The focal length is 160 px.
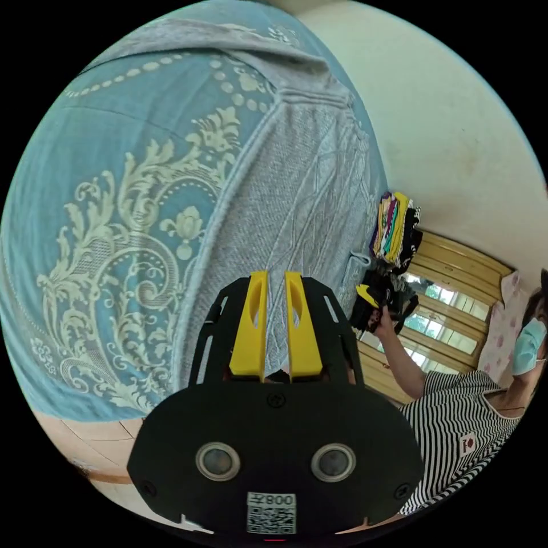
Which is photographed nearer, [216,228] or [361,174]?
[216,228]

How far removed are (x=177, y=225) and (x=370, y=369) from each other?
1.841m

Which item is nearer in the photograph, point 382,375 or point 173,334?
point 173,334

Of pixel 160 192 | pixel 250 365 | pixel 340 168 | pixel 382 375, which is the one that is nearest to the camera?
pixel 250 365

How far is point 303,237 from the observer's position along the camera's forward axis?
27.1 centimetres

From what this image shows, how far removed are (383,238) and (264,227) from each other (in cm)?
69.5

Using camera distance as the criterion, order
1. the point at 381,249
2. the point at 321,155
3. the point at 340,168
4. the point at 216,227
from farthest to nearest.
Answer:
the point at 381,249, the point at 340,168, the point at 321,155, the point at 216,227

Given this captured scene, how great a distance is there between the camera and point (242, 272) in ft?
0.667

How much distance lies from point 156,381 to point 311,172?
38.7cm

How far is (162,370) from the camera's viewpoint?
0.157 meters

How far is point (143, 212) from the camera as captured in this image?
104mm

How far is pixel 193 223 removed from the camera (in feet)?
0.471

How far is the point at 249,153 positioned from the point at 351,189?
304mm

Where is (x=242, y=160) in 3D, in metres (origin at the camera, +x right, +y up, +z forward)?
(-0.036, 0.129, 0.143)

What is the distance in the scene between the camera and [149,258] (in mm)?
121

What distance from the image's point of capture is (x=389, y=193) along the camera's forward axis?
2.065 feet

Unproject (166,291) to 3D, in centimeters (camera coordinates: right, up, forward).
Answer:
(-11.3, -1.3, 14.2)

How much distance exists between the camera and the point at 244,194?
16.3 centimetres

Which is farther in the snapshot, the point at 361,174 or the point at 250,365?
the point at 361,174

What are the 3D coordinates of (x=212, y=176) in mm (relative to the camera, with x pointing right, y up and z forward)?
(-66, 107, 138)

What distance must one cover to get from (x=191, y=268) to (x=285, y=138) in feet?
0.669

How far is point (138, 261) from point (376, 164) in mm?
773

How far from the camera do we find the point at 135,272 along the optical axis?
11.4cm
